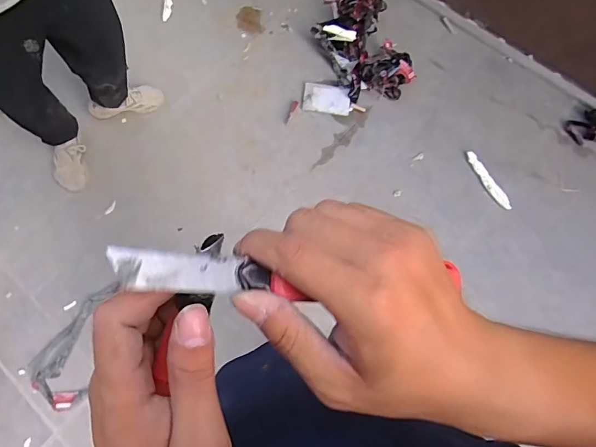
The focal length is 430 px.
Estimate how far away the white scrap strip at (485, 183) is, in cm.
157.5
